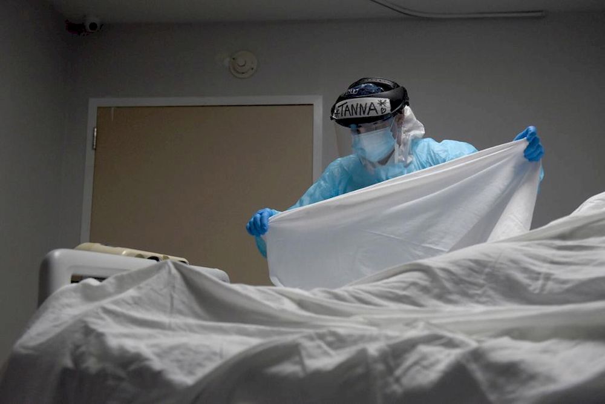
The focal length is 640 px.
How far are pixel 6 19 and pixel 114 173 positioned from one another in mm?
842

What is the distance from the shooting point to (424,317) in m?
0.83

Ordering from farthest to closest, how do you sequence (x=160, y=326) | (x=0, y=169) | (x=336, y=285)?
(x=0, y=169) → (x=336, y=285) → (x=160, y=326)

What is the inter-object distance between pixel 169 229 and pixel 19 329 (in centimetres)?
79

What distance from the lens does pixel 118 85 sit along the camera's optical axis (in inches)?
129

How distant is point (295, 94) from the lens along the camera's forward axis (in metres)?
3.16

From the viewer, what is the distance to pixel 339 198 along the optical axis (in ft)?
6.18

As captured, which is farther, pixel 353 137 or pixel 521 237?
pixel 353 137

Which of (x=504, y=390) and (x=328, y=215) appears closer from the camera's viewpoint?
(x=504, y=390)

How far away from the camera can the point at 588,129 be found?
301 cm

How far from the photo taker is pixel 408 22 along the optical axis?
3.16m

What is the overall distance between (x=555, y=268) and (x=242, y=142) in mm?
2386

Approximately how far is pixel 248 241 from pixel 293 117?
2.11 feet

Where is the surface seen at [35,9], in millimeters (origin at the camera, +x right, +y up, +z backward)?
(-1258, 908, -3037)

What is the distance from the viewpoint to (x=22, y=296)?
293cm

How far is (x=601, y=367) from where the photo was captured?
679 millimetres

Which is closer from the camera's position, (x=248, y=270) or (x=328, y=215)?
(x=328, y=215)

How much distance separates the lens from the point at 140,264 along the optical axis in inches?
48.0

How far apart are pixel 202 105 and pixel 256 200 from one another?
56cm

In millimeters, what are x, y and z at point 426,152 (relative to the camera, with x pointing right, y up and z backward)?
(441, 175, -2291)

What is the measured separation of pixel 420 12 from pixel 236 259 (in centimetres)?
148

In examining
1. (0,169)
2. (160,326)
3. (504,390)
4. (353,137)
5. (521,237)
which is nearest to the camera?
(504,390)

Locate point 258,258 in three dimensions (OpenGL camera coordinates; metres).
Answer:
(-0.21, -0.27, -3.06)
